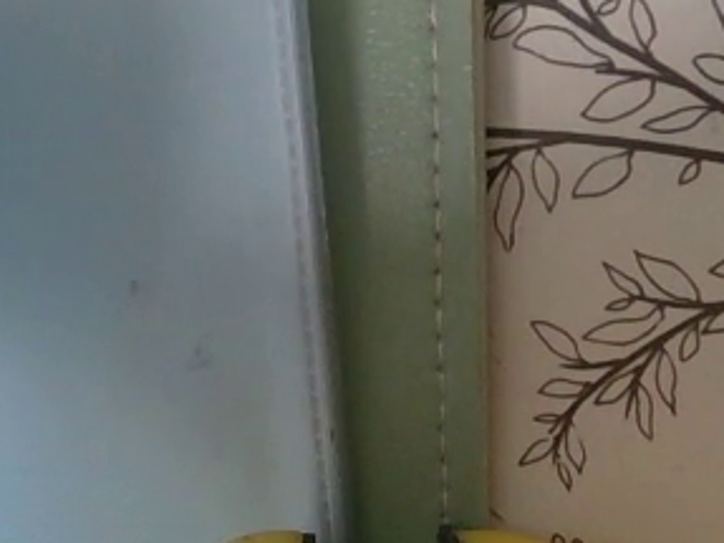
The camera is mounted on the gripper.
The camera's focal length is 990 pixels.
[request] Find the depth of the spot at <498, 483>.
[reply] The camera is 93mm from the spot at <498, 483>.
[request] The spot at <367, 185> to the sage-green card holder located at <389, 228>, how far?
[reply] Best guess: 4mm.
[request] What depth does the camera see the sage-green card holder located at <389, 228> at?
[reply] Roughly 90mm from the viewpoint.
[request] How far does the spot at <344, 354> lie from the point of view of this shot?
[reply] Close to 94mm.
[request] What's the depth to the spot at <192, 41>?
[reply] Depth: 92mm.
